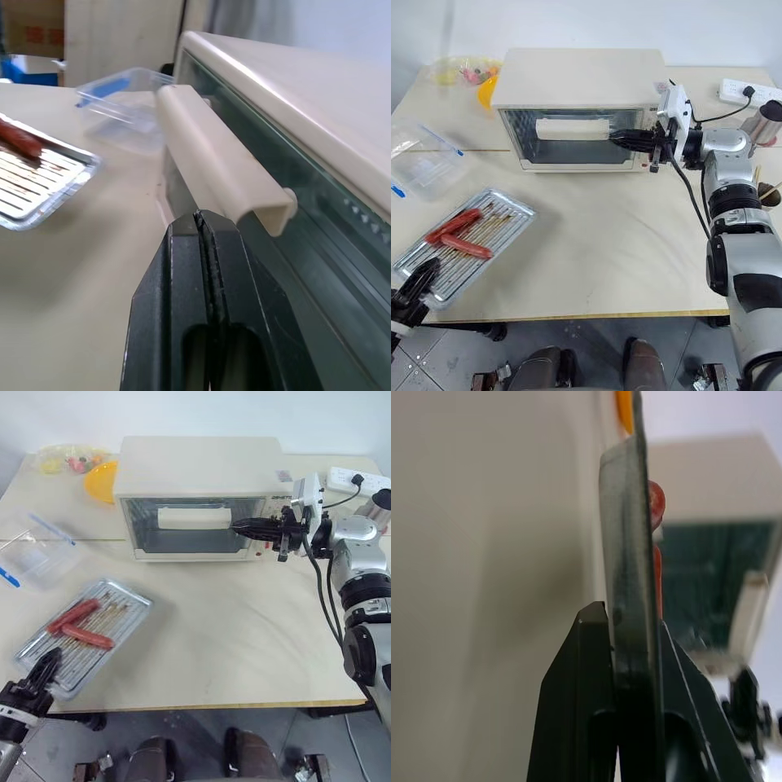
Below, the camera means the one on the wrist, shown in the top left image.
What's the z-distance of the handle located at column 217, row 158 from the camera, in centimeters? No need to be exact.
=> Roughly 14 centimeters.
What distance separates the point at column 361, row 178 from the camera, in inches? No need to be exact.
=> It's 5 inches away.
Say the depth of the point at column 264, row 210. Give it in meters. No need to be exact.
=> Around 0.12 meters.
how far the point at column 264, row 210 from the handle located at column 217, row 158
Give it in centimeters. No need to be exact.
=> Approximately 3 centimeters.
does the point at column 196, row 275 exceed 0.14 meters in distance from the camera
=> no
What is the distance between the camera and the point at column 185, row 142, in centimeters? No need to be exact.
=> It's 16 centimeters away.
